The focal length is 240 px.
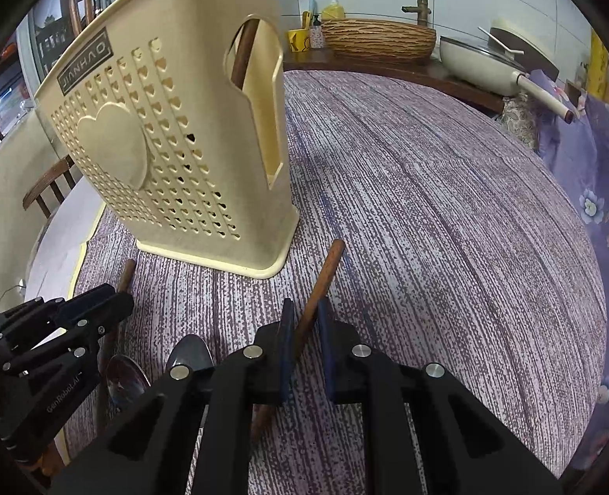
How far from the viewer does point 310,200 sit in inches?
7.05

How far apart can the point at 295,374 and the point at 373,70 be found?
26.66 inches

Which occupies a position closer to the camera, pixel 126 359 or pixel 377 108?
pixel 126 359

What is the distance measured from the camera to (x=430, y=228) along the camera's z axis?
0.504 ft

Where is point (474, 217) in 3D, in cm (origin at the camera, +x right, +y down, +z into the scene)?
(13.7, -2.4, 15.8)

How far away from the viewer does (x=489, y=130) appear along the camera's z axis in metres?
0.254

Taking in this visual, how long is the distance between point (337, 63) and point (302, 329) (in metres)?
0.681

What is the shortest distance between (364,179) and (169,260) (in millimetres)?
167

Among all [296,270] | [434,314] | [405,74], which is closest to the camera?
[434,314]

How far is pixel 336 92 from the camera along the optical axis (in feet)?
1.078

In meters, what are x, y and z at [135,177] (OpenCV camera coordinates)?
(-0.080, -0.033, 0.090)

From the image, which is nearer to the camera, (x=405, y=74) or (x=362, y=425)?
(x=362, y=425)

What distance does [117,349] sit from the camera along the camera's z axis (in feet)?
0.377

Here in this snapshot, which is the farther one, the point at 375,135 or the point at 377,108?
the point at 377,108

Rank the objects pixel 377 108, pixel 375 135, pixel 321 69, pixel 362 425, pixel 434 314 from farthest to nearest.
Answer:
pixel 321 69
pixel 377 108
pixel 375 135
pixel 434 314
pixel 362 425

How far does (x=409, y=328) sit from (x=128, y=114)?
162mm

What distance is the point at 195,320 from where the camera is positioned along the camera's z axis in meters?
0.129

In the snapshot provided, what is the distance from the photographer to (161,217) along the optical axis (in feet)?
0.387

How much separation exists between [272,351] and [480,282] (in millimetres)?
136

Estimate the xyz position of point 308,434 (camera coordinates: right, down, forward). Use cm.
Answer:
(0.2, 8.9, 8.9)

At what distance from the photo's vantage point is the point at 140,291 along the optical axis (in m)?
0.142

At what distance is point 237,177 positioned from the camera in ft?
0.279

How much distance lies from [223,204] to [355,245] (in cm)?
8.8
